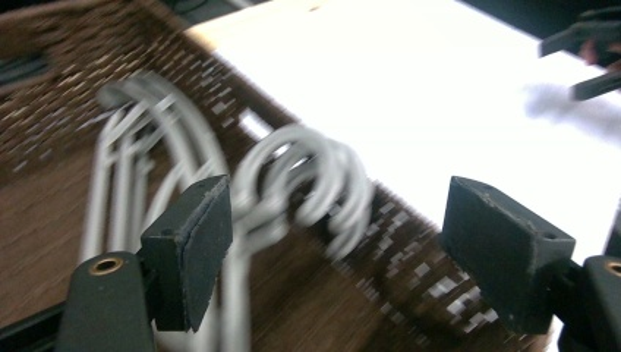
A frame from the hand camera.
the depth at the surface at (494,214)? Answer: around 3.1 in
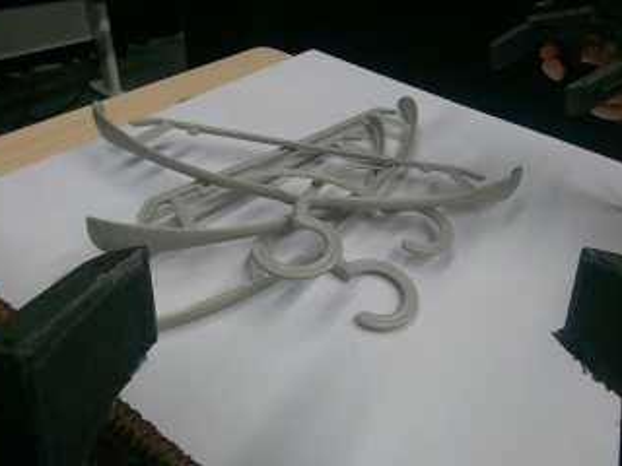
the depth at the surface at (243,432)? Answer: around 9.4 in
